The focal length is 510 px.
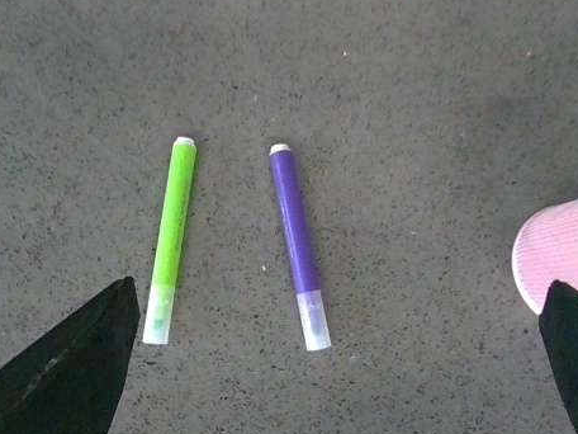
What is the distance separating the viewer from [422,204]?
33.2cm

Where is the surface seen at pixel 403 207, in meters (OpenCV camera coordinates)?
(0.075, -0.006, 0.331)

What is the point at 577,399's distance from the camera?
0.091 meters

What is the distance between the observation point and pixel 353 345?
314 millimetres

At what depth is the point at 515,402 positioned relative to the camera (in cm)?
30.7

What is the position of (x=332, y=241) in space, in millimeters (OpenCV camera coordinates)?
(28, 16, 327)

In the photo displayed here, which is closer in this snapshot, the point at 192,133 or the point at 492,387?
the point at 492,387

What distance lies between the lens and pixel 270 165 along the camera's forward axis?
0.338m

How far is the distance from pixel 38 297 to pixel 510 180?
315 millimetres

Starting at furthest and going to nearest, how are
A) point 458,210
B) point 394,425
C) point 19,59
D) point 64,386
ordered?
point 19,59 > point 458,210 > point 394,425 > point 64,386

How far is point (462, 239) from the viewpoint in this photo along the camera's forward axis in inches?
12.86

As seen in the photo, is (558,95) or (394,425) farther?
(558,95)

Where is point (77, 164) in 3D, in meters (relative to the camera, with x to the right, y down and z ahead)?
(-0.142, -0.035, 0.339)

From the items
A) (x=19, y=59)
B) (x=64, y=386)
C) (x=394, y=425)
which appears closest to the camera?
(x=64, y=386)

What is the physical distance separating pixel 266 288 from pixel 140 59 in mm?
185

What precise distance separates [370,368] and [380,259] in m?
0.067

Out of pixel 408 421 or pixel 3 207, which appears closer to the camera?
pixel 408 421

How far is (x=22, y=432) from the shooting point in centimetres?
6.5

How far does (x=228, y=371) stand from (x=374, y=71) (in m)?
0.222

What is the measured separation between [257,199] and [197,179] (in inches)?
1.70

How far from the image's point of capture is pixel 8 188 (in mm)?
336

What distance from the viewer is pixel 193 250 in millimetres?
327

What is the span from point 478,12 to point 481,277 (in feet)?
0.630
